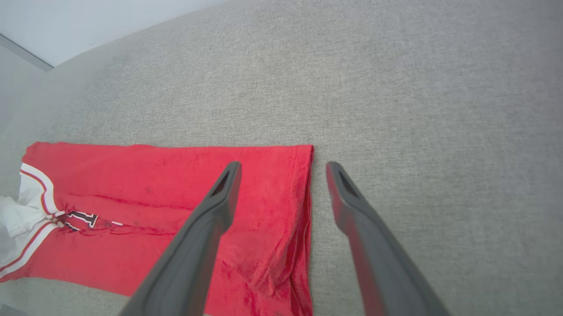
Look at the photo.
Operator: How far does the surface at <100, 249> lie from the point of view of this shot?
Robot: Around 213 millimetres.
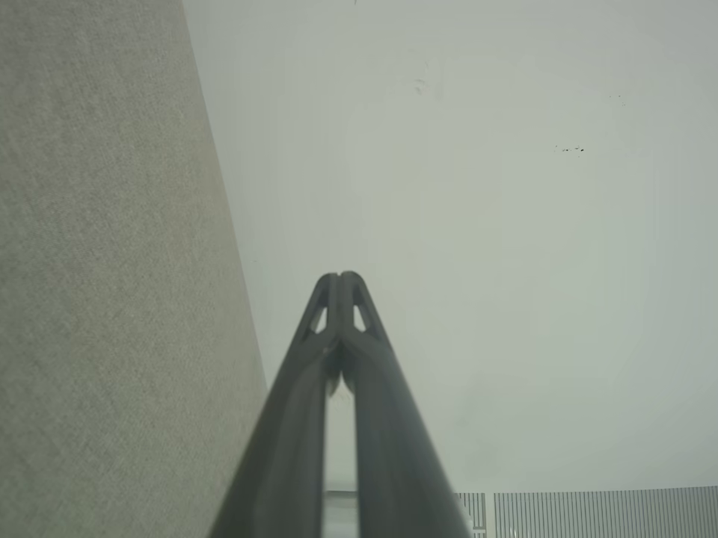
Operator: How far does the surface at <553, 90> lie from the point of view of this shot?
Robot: Around 547 millimetres.
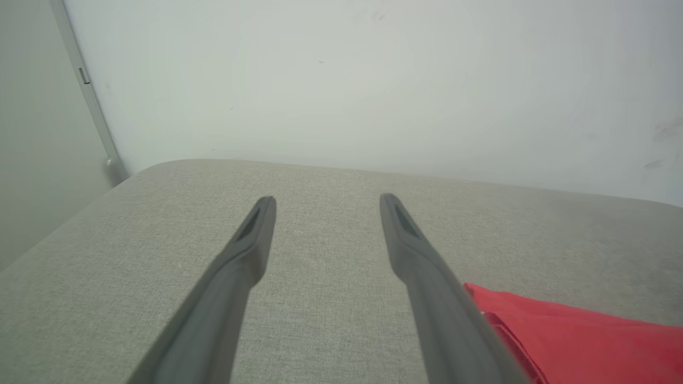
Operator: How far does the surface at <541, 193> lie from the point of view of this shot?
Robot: Around 449 millimetres.
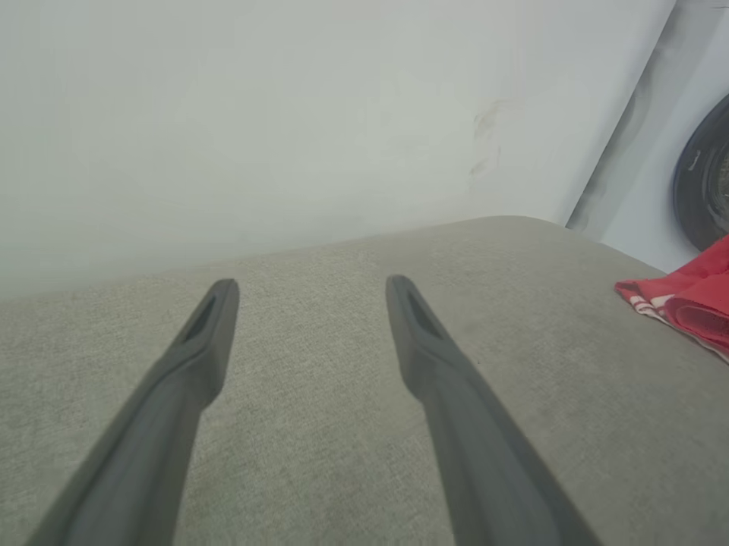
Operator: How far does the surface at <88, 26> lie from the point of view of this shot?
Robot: Around 303 millimetres.
